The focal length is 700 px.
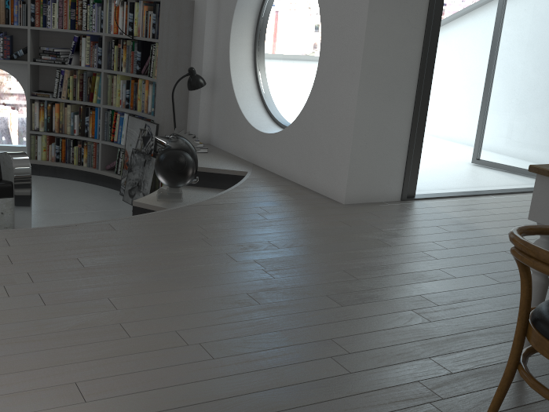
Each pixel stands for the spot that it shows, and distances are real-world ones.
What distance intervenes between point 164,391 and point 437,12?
3.67 meters

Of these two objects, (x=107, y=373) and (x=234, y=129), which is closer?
(x=107, y=373)

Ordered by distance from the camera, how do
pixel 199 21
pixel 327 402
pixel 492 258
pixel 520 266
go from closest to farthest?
pixel 520 266 < pixel 327 402 < pixel 492 258 < pixel 199 21

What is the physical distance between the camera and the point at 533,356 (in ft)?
9.56

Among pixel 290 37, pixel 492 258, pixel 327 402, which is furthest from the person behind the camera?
pixel 290 37

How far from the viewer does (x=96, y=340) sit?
8.64ft

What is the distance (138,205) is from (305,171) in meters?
1.31

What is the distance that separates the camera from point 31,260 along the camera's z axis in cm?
336

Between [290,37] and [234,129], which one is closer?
[234,129]

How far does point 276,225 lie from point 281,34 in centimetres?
2867

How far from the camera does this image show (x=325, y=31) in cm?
510

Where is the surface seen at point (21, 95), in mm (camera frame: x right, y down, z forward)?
(-11567, -5070, 31062)

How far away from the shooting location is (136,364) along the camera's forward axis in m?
2.49

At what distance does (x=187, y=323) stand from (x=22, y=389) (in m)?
0.78

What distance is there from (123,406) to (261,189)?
10.3 feet

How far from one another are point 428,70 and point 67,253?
2976 millimetres

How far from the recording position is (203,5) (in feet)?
21.4

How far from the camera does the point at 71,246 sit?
3.63 metres

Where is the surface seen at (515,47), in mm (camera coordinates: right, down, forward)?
(8822, -5833, 26195)

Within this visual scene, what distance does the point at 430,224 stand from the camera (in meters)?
4.72

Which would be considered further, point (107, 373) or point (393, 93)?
point (393, 93)

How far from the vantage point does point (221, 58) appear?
654cm

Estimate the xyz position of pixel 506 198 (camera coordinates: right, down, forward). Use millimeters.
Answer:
(1843, -64, 5710)
